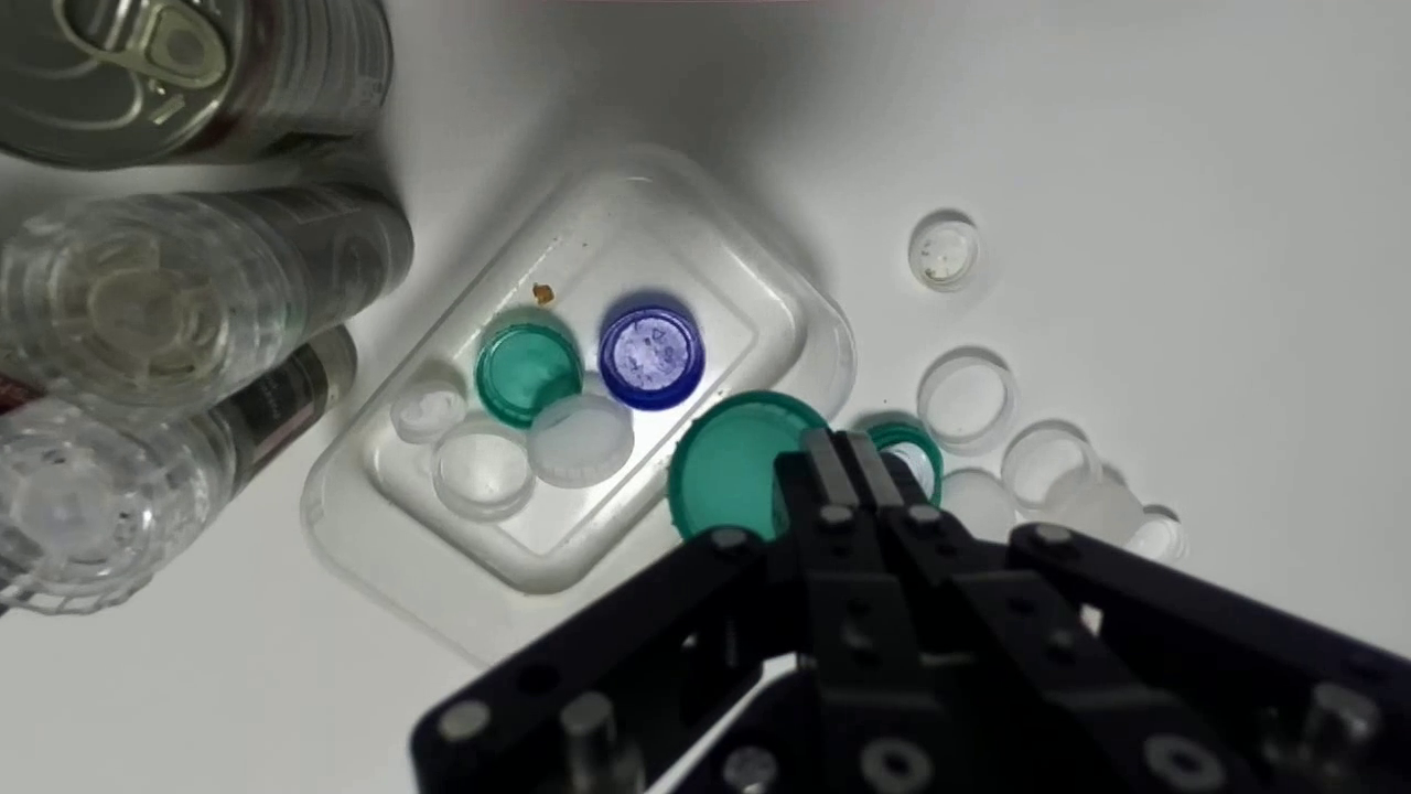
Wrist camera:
[request] Edge to edge, how wide is the dark blue cap at (654, 351)?
(1) 3.9 centimeters
(2) 7.2 centimeters
[reply] 1
[request] What's the actual width across the green cap at (526, 365)?
(1) 1.0 centimeters
(2) 4.0 centimeters
(3) 2.0 centimeters
[reply] 2
[request] Give the depth of the green cap at (526, 365) relative to the camera.
(1) 14.2 centimeters
(2) 28.1 centimeters
(3) 20.0 centimeters
(4) 39.6 centimeters
[reply] 2
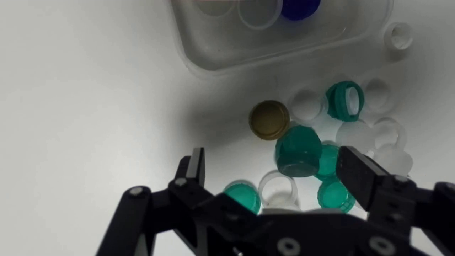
[request] Edge to edge, how wide is the brown cap at (269, 114)?
(1) 4.1 centimeters
(2) 6.4 centimeters
[reply] 1
[request] Give the depth of the brown cap at (269, 114) relative to the camera.
(1) 24.2 centimeters
(2) 15.1 centimeters
[reply] 1
